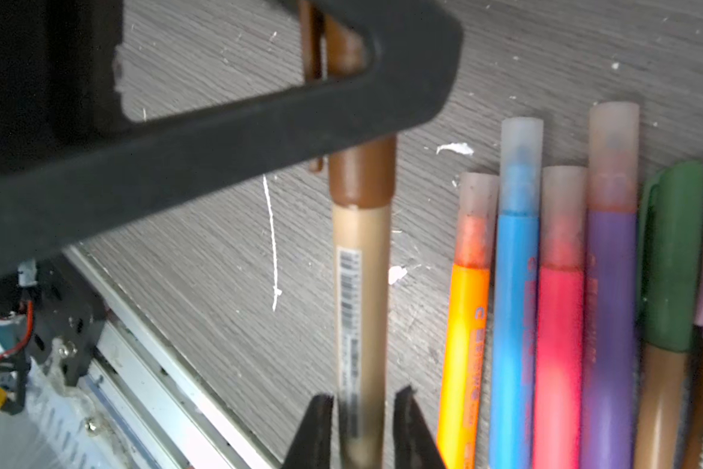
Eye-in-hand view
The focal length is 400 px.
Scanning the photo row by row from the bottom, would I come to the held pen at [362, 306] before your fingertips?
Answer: No.
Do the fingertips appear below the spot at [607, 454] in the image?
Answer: No.
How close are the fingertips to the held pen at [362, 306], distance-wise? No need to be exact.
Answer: About 0.03 meters.
